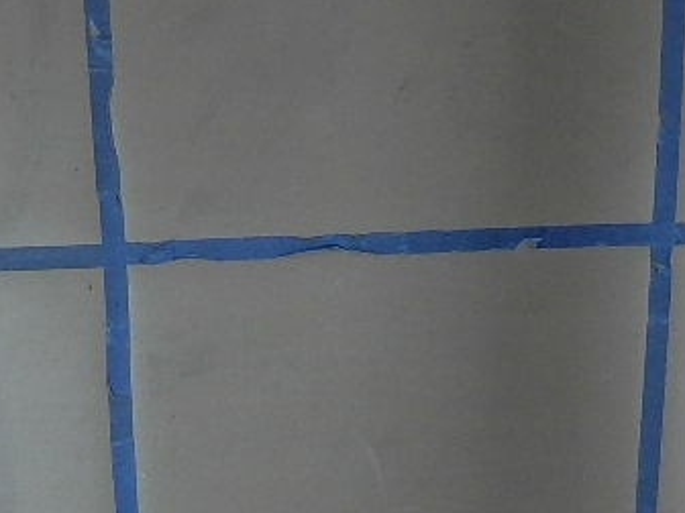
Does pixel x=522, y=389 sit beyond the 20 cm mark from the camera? Yes.
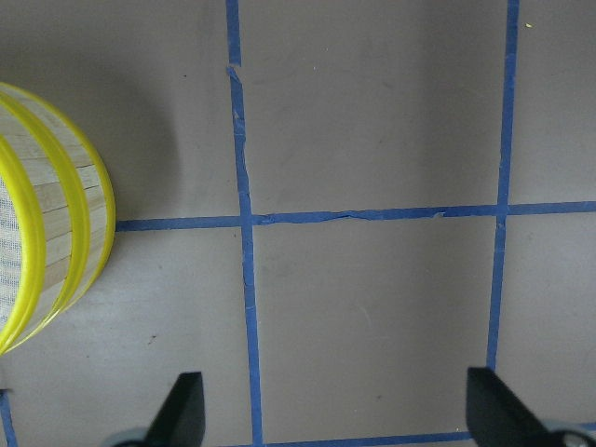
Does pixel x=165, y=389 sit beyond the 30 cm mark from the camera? Yes.
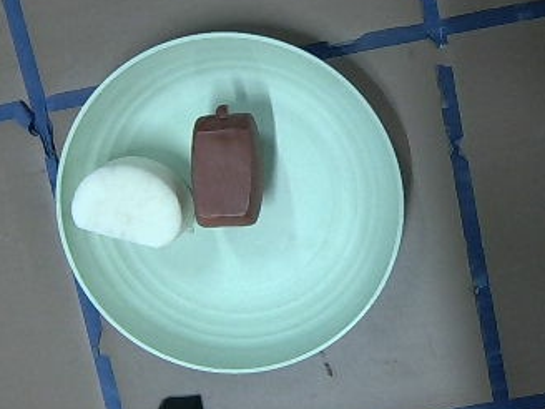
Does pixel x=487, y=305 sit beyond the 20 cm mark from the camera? Yes.
